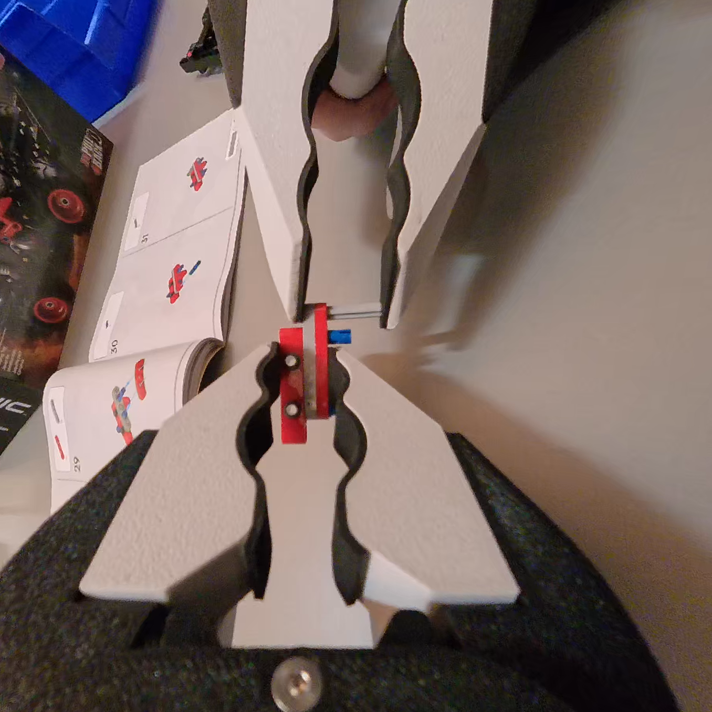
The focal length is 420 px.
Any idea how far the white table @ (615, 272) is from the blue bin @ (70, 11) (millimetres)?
698 mm
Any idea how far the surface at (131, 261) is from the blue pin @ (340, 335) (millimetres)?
245 mm
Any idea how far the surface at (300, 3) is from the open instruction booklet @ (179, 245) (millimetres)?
191 mm
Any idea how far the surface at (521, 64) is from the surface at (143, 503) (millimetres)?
241 mm
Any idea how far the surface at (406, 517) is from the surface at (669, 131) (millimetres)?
176 mm
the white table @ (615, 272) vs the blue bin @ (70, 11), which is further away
the blue bin
